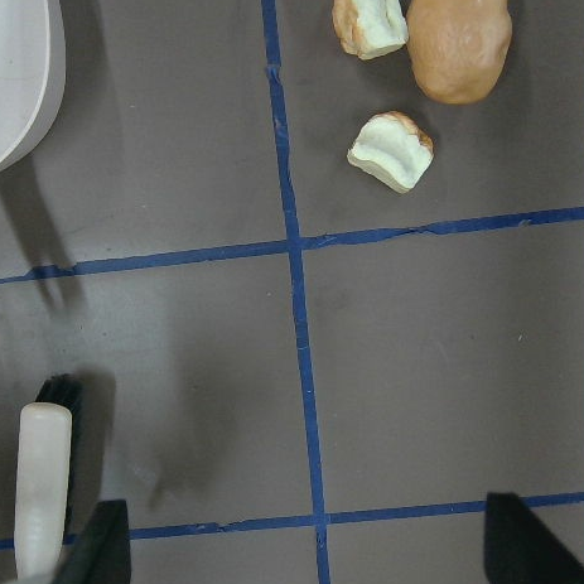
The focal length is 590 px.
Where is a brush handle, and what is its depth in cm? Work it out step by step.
Pixel: (44, 440)
Opposite edges: (16, 489), (66, 492)
Span in pixels = sqrt((66 - 16)^2 + (492 - 489)^2) = 50 px
Real span ≈ 3.8 cm
Depth = focal length * real span / span in pixels = 590 * 3.8 / 50 = 44.8 cm
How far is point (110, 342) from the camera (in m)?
0.481
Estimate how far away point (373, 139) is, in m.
0.411
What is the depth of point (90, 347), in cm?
48.3
